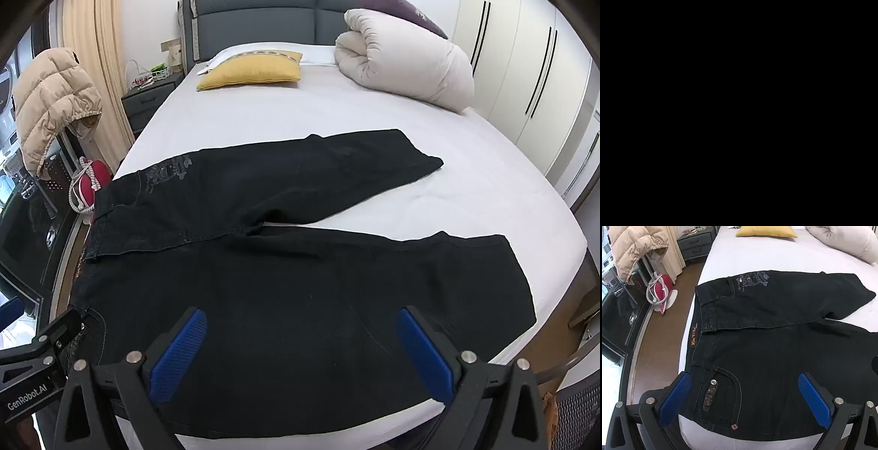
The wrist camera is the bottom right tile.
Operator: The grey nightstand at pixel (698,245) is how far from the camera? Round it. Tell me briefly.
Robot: About 122 centimeters from the camera.
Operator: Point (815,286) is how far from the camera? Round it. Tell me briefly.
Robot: About 33 centimeters from the camera.
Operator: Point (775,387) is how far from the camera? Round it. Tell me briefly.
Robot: About 23 centimeters from the camera.
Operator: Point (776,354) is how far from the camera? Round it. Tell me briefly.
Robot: About 26 centimeters from the camera.
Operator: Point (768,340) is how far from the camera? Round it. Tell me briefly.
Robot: About 28 centimeters from the camera.
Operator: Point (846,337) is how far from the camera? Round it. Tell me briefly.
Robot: About 26 centimeters from the camera.
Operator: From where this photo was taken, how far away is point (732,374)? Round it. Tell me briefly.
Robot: 25 centimeters, roughly.
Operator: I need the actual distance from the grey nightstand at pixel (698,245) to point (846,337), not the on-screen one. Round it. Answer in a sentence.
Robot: It comes to 168 centimeters.
